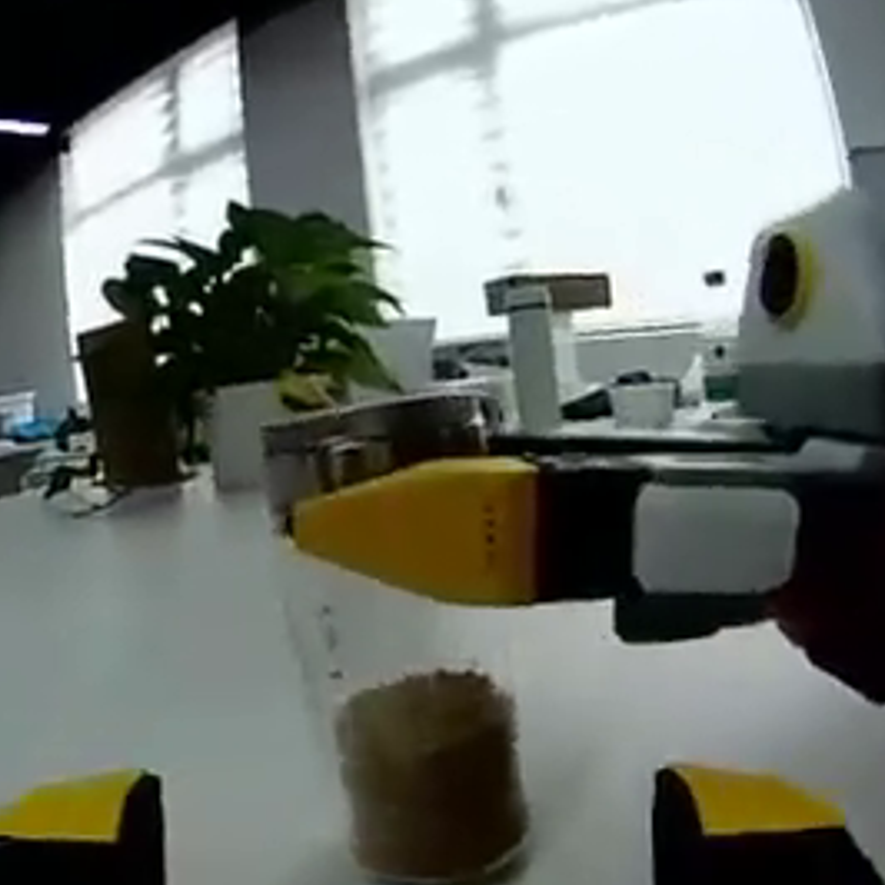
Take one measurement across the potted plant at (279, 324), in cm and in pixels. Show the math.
Real span ≈ 30.5 cm
Edges: (156, 388), (369, 279)
Apparent span = √((369 − 156)² + (388 − 279)²) = 239 px
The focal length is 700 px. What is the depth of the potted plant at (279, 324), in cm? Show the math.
Distance from the camera = focal length × real span ÷ apparent span = 700 × 30.5 ÷ 239 = 89.3 cm
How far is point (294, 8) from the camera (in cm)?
251.8
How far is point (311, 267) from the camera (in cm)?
82.0
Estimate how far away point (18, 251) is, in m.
4.006
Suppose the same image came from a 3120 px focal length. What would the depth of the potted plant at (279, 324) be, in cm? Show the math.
Distance from the camera = focal length × real span ÷ apparent span = 3120 × 30.5 ÷ 239 = 398.2 cm
